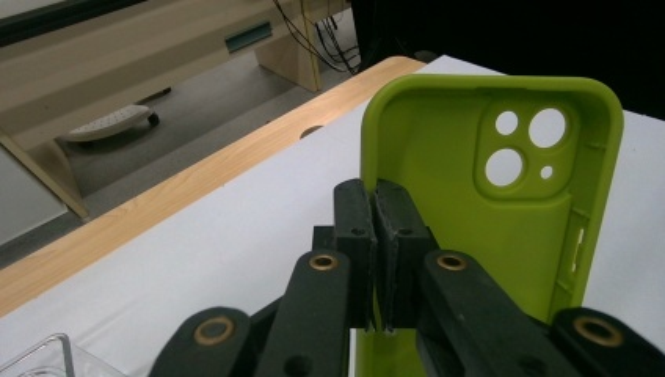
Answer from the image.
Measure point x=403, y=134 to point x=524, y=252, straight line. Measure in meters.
0.055 m.
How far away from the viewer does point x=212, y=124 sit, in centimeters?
168.3 cm.
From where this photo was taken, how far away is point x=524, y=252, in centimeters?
10.8 cm.
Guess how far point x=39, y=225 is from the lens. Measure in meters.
1.228 m.
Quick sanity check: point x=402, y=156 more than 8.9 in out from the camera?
No.
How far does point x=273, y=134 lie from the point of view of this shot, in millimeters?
494 mm.
